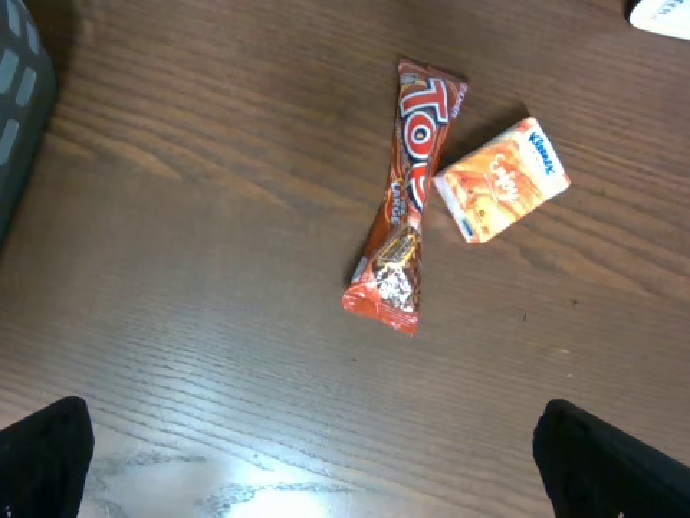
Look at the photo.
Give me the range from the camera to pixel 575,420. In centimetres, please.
8.5 centimetres
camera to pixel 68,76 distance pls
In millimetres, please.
303 millimetres
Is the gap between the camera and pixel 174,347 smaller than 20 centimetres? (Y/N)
N
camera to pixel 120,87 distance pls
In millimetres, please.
308 millimetres
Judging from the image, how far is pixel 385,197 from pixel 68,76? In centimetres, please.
23.3 centimetres
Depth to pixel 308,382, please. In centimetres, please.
32.4 centimetres
